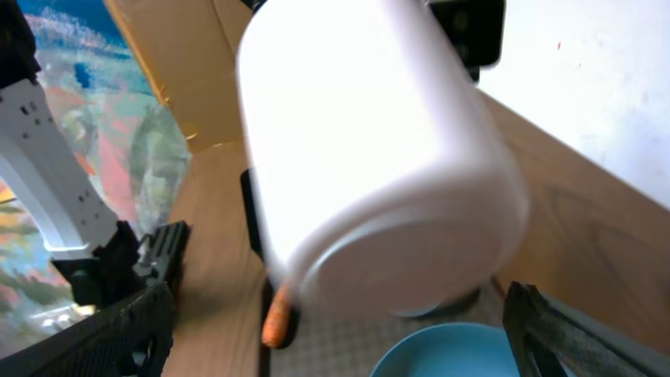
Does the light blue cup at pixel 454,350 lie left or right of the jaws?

right

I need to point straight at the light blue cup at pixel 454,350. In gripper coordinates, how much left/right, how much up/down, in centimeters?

right: 12.6 centimeters / down: 22.7 centimeters

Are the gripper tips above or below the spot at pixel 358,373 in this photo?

above

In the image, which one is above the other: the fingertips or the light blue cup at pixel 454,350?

the fingertips

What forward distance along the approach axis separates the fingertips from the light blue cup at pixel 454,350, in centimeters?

17.7 centimeters

